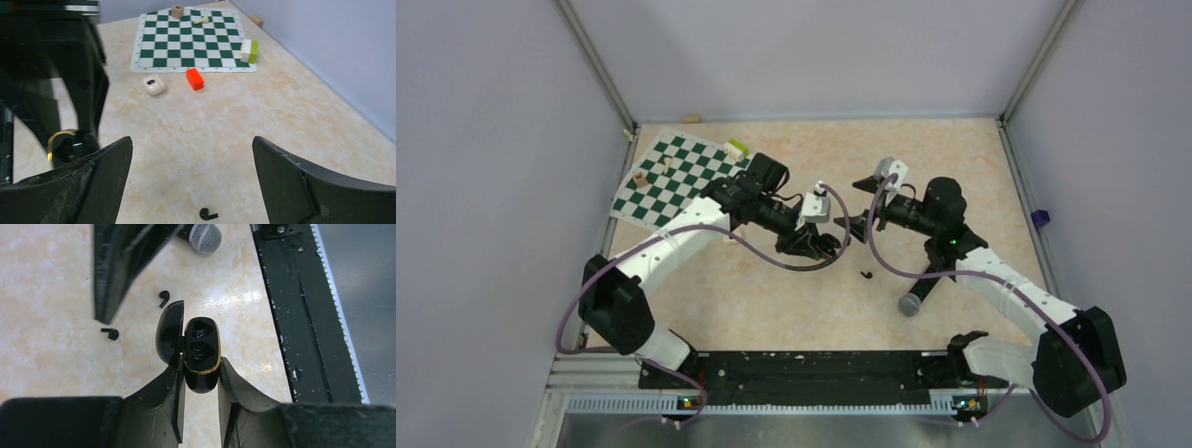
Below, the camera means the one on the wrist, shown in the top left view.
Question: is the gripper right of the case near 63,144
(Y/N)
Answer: Y

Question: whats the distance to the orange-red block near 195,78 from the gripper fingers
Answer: around 34.4 centimetres

